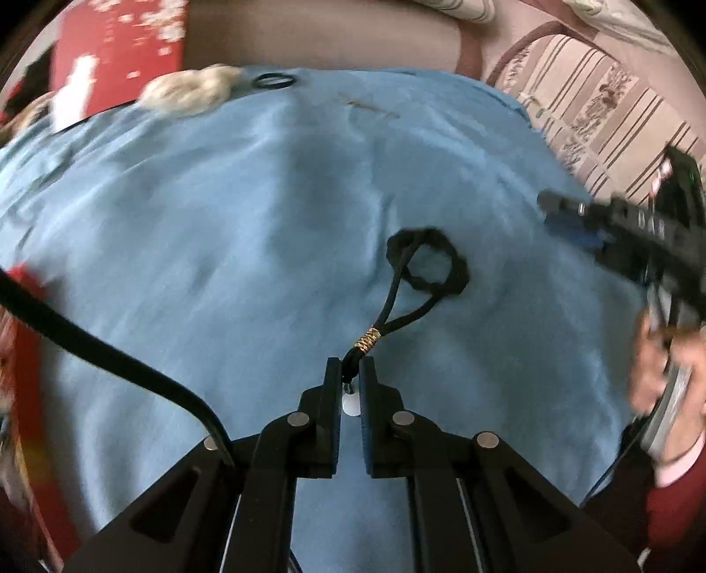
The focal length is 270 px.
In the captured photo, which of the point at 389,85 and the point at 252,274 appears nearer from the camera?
the point at 252,274

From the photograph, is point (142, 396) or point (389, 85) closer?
point (142, 396)

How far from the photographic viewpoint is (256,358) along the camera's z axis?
5.19 inches

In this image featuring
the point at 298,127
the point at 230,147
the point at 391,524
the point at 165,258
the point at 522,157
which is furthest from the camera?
the point at 522,157

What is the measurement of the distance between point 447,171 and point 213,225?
0.732 feet

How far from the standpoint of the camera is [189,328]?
5.05 inches

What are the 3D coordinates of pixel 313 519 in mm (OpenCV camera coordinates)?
(-19, 110, 99)

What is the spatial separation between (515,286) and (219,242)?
22.6 centimetres

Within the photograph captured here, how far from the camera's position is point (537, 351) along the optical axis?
173 millimetres

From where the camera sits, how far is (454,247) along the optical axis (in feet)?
0.656

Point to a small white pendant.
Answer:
[351,404]

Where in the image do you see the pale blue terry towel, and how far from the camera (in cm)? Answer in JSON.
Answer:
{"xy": [185, 212], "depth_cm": 15.5}

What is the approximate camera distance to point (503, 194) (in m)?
0.249

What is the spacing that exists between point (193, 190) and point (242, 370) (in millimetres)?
134

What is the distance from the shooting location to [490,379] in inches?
6.06

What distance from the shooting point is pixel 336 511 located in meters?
0.103

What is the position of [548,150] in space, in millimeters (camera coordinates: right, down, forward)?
(412, -304, 394)

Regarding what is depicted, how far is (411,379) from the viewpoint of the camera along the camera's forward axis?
145 mm

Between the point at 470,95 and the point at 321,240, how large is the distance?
50.2cm
